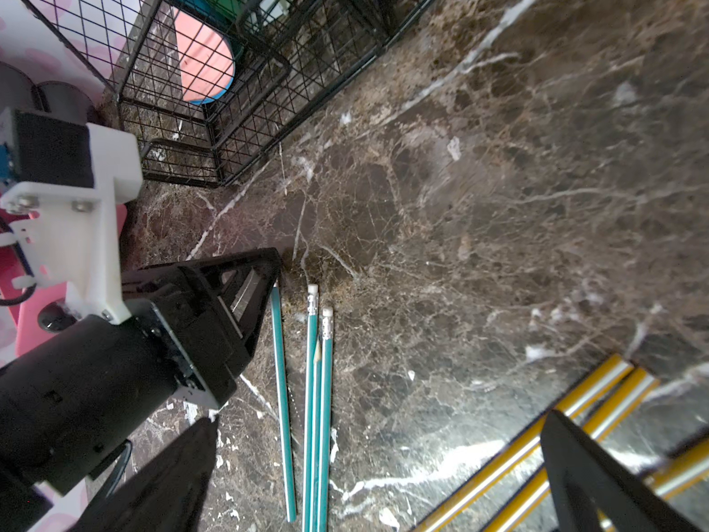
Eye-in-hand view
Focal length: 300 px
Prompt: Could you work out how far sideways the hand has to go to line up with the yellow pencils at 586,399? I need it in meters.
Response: Relative to the jaws, the side-to-side position of the yellow pencils at 586,399 is 0.091 m right.

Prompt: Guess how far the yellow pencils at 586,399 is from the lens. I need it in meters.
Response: Seen from the camera, the yellow pencils at 586,399 lie at a depth of 0.129 m.

